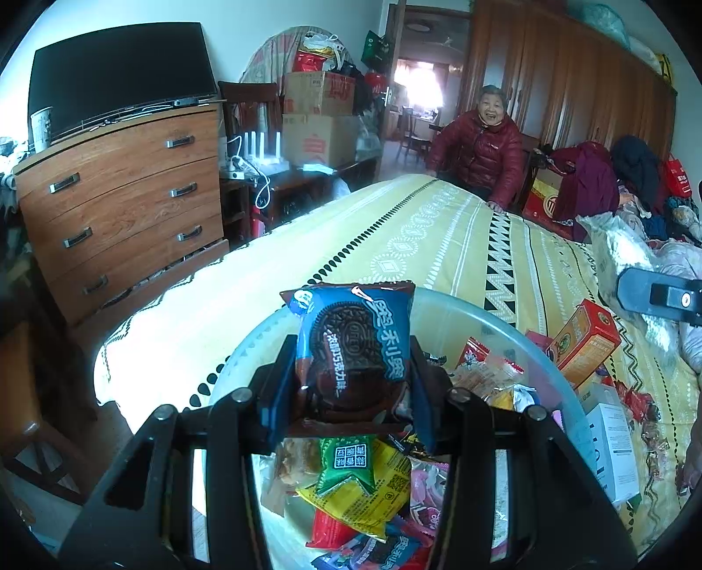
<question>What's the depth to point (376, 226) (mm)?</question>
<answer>666 millimeters</answer>
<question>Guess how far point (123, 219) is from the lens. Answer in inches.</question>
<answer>24 inches</answer>
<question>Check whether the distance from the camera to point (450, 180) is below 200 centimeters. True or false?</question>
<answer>true</answer>
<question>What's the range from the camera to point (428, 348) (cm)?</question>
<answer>31 centimeters</answer>
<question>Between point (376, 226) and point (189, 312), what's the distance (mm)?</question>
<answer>478 millimeters</answer>
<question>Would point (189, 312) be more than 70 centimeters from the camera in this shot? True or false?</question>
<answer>false</answer>
